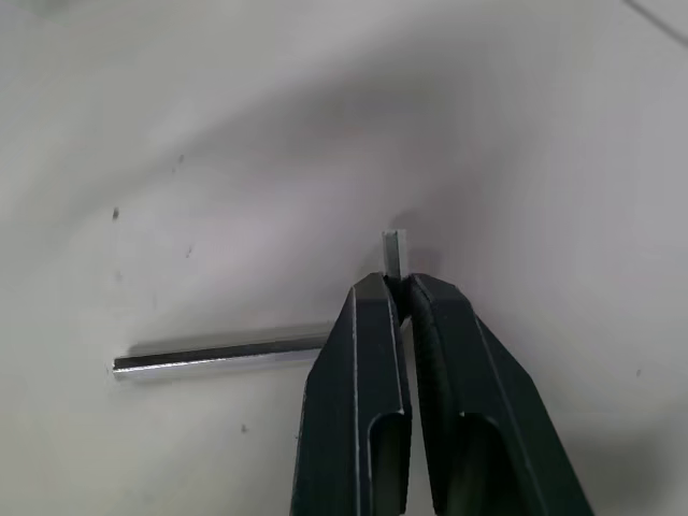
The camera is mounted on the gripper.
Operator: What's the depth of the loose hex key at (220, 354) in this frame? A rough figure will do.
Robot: The camera is 10 cm from the loose hex key at (220, 354).
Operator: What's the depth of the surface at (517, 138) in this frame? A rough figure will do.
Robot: The camera is 11 cm from the surface at (517, 138).
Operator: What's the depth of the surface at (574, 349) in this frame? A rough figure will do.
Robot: The camera is 10 cm from the surface at (574, 349).
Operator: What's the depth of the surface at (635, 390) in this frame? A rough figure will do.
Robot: The camera is 9 cm from the surface at (635, 390).
